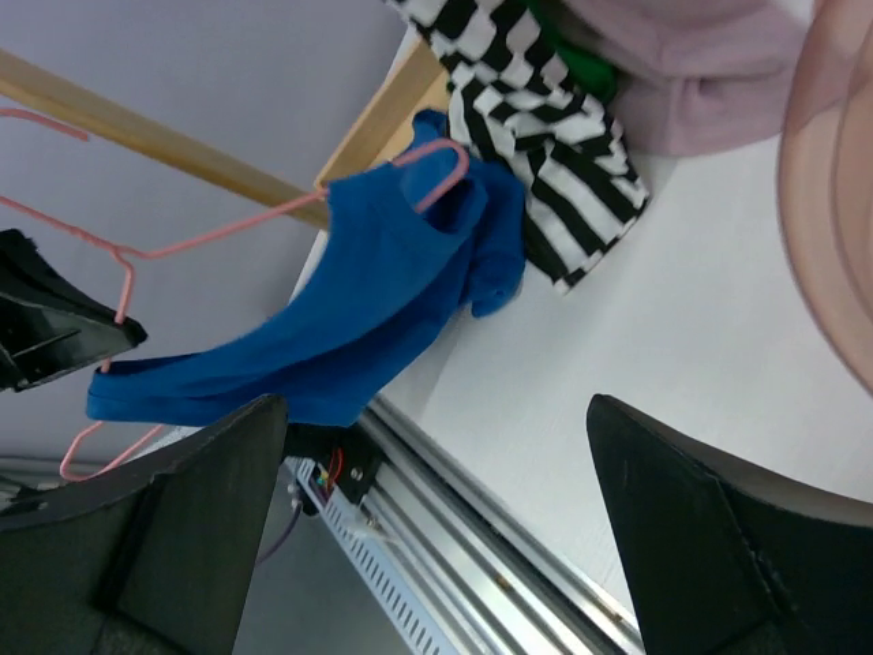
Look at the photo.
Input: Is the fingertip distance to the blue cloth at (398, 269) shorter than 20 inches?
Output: Yes.
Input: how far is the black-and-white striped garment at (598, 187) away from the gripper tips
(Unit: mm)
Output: Distance is 368 millimetres.
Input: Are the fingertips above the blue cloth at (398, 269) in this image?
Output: No.
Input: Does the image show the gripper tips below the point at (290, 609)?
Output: No.
